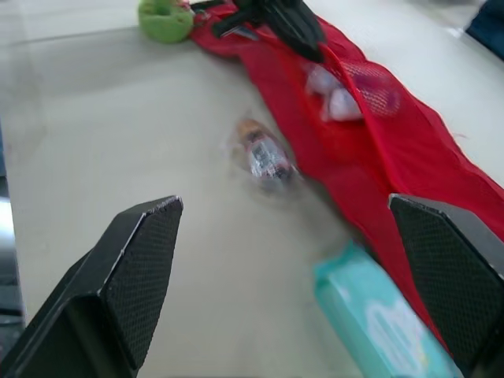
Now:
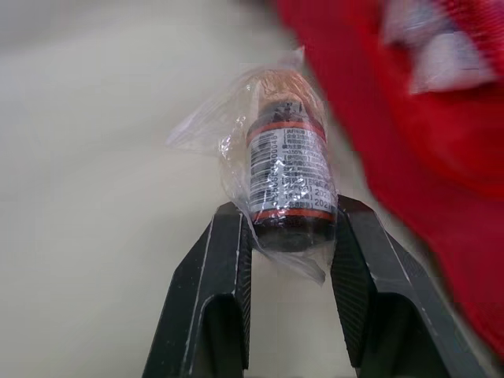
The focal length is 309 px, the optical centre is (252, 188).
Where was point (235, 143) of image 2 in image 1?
[230, 138]
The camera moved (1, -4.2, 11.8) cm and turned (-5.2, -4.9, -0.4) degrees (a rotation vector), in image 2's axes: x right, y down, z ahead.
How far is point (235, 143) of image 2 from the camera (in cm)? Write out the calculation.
Match in image 1: (230, 138)
Lens distortion: small
Corrected for the turn = (230, 138) rotated by (5.2, 4.9, 0.4) degrees = (257, 109)
Parallax in y = 109 - 143 = -34 px
Pixels from centre = 109 - 188 = -79 px
Depth = (focal length * move down - pixels from centre * move ahead) / parallax = (309 * (-4.2) - (-79) * 11.8) / (-34) = (-1297.8 - (-932.2)) / (-34) = -365.6 / (-34) = 10.8 cm
